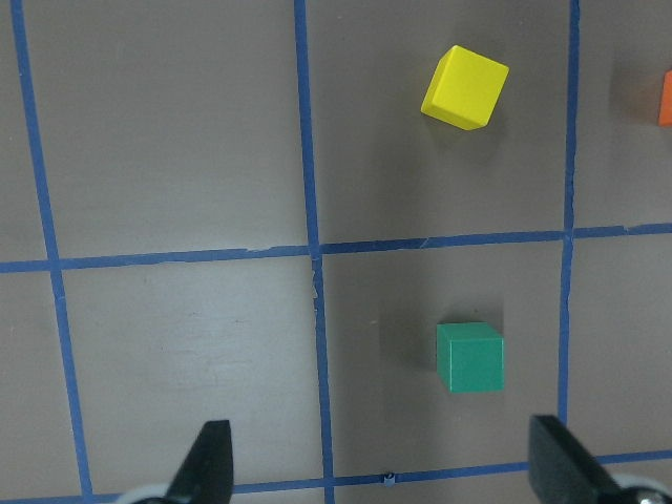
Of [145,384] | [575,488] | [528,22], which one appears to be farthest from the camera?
[145,384]

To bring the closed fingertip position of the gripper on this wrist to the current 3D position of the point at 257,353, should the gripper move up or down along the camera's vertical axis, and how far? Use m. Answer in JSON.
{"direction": "down", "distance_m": 0.038}

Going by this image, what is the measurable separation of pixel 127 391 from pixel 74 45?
0.316 m

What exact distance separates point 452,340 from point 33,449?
1.367ft

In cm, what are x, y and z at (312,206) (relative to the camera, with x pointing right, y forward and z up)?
(-2.4, 44.8, 4.4)

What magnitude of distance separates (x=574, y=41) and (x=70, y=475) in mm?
630

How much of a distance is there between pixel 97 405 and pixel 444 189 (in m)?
0.391

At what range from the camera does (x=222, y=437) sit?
0.135 m

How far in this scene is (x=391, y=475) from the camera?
0.494 meters

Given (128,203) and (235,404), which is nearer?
(128,203)

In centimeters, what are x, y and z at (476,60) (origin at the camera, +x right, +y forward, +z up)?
(10.9, 38.5, 15.3)

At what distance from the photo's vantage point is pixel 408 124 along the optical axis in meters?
0.440

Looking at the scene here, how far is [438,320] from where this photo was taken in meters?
0.472

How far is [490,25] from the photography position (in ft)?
1.411

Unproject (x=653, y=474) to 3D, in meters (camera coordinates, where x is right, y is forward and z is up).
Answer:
(0.332, 0.510, -0.232)

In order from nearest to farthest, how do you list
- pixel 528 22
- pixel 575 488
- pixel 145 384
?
pixel 575 488
pixel 528 22
pixel 145 384

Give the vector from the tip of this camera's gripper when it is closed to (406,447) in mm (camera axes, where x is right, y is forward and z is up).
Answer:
(56, 331, -138)

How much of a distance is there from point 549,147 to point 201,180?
12.63 inches

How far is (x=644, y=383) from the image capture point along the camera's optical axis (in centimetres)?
49.3

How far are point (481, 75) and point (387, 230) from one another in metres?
0.154

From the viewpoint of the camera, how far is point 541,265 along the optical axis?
46.7cm

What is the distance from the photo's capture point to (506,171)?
17.78 inches

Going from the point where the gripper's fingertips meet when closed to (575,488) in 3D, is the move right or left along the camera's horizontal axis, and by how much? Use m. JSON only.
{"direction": "right", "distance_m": 0.044}

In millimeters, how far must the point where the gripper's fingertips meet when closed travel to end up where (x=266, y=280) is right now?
309

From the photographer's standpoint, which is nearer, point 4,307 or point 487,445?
point 4,307

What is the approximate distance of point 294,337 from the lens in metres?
0.468

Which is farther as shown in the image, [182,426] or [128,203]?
[182,426]
